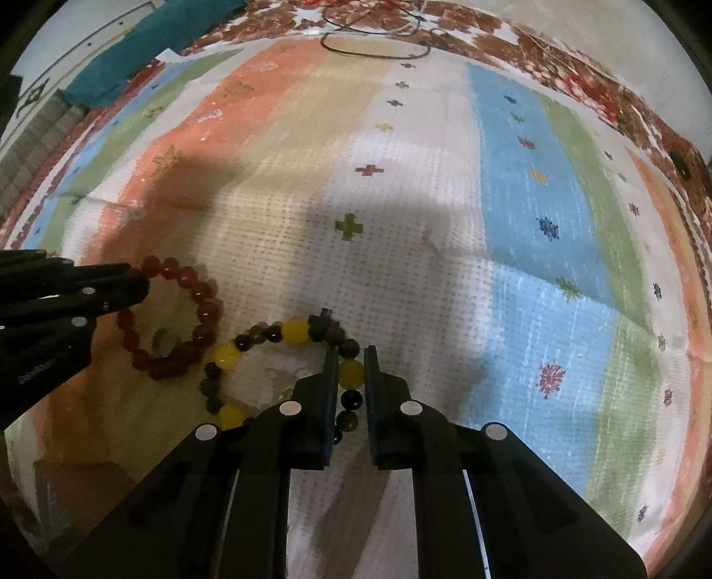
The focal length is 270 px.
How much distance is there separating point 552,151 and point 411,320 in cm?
25.5

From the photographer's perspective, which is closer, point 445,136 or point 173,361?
point 173,361

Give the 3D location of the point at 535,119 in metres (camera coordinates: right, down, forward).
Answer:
(0.223, -0.213, 0.233)

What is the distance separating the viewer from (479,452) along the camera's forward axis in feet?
0.201

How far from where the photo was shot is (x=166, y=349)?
0.130m

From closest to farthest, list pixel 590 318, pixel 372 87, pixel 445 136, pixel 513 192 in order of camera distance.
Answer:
1. pixel 590 318
2. pixel 513 192
3. pixel 445 136
4. pixel 372 87

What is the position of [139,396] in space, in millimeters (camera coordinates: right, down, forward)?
(-129, 63, 117)

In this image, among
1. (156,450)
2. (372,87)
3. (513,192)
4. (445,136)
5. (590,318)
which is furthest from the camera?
(372,87)

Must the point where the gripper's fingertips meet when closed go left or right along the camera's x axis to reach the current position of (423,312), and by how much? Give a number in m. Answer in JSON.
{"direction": "right", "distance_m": 0.033}

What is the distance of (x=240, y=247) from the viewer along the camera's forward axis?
0.153 m

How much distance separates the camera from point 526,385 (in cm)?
12.2

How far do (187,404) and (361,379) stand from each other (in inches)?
3.81

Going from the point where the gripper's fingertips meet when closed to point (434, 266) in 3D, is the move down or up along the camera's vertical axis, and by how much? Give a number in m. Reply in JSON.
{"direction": "up", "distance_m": 0.050}

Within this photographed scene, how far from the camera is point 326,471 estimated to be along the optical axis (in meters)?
0.109

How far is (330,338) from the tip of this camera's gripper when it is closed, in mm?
19

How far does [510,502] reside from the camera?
0.041 metres

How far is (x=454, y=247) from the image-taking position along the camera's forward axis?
5.60 inches

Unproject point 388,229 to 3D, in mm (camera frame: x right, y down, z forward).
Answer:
(19, -35, 151)

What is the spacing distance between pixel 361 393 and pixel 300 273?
0.070 m

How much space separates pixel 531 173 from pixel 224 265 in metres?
0.251

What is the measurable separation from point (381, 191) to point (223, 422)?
0.531ft

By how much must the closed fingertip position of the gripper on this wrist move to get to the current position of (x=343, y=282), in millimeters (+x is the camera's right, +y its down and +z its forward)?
(-7, -41, 14)

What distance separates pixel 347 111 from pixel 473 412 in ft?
0.817

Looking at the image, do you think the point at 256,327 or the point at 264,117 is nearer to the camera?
the point at 256,327

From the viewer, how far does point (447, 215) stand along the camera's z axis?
15.8 cm

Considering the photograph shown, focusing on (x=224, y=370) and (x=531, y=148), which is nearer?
(x=224, y=370)

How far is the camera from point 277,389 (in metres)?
0.125
